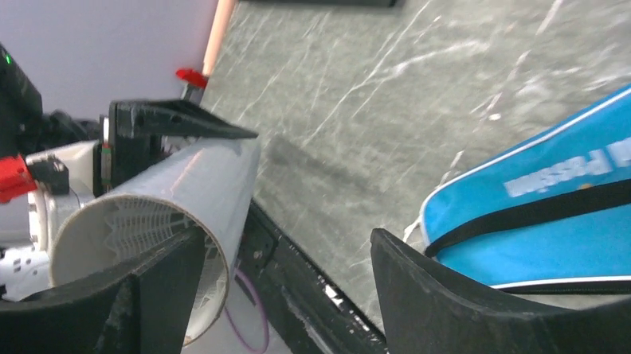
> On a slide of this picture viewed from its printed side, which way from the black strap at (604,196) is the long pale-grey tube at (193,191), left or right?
Left.
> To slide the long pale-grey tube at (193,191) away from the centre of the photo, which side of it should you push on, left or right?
Right.
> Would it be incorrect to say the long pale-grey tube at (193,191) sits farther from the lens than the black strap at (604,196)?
Yes.
